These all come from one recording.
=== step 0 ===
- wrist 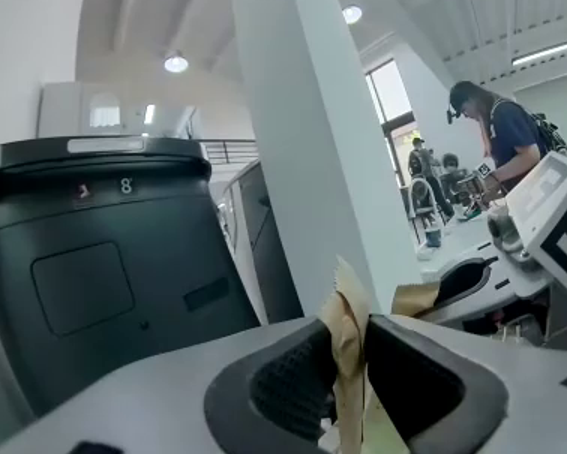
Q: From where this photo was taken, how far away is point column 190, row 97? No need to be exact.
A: 405 centimetres
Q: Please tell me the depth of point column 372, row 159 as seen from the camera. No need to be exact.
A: 42 centimetres
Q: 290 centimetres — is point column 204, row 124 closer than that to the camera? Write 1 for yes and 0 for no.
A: 0
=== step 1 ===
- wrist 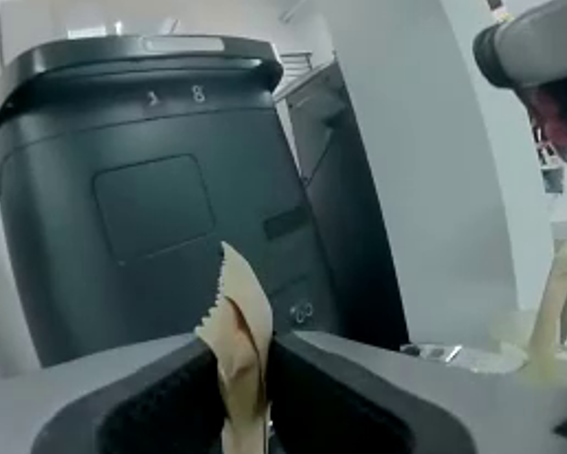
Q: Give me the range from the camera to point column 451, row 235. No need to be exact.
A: 53 centimetres
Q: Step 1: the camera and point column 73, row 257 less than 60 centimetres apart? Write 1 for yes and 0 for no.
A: 1
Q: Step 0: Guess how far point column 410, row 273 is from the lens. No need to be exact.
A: 45 centimetres
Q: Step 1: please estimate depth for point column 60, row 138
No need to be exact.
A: 35 centimetres
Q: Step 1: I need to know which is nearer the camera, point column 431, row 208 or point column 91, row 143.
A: point column 91, row 143
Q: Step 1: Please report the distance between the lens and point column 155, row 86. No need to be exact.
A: 43 centimetres
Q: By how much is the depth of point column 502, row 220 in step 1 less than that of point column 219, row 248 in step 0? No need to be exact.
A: 11 centimetres
